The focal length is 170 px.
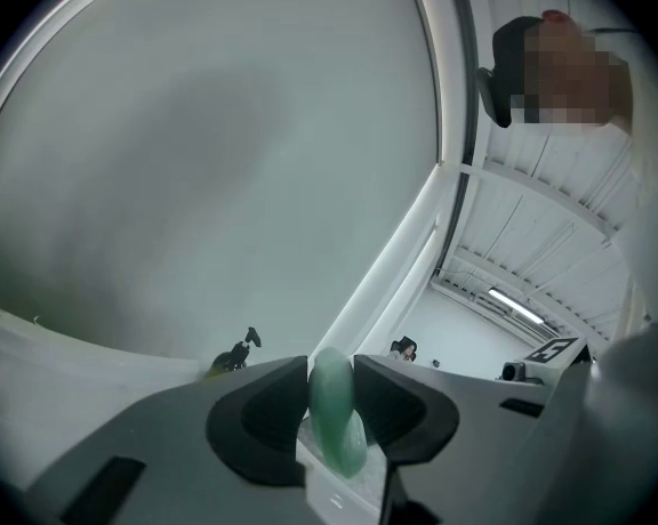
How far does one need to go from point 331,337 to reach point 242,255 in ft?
2.701

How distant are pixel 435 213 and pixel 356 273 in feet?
2.676

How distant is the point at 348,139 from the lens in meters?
0.541

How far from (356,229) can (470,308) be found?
3701 millimetres

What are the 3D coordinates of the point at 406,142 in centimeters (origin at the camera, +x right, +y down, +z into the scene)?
(41.2, -66.1, 79.1)

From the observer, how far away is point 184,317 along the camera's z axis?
38.8cm

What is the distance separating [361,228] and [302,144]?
0.500m

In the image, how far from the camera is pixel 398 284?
117.0 centimetres

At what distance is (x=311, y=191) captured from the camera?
1.763 feet

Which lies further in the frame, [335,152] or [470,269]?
[470,269]

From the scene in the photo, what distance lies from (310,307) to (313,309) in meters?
0.040

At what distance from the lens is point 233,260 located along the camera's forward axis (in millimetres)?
446

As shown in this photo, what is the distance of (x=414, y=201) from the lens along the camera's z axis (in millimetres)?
1190

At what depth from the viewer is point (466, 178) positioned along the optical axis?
4.515ft

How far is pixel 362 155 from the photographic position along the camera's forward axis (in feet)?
2.046

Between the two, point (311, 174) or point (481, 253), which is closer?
point (311, 174)

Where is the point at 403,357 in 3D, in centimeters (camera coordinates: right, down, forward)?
(113.1, 143.7, 225.9)

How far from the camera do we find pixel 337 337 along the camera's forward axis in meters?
1.043

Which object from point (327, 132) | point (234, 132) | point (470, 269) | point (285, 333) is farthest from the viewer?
point (470, 269)

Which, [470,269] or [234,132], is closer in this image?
[234,132]

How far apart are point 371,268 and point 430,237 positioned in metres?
1.358

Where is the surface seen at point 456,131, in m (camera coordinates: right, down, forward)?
(0.937, -0.996, 0.943)

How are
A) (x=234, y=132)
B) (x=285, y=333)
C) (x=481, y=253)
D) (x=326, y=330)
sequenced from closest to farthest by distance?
1. (x=234, y=132)
2. (x=285, y=333)
3. (x=326, y=330)
4. (x=481, y=253)
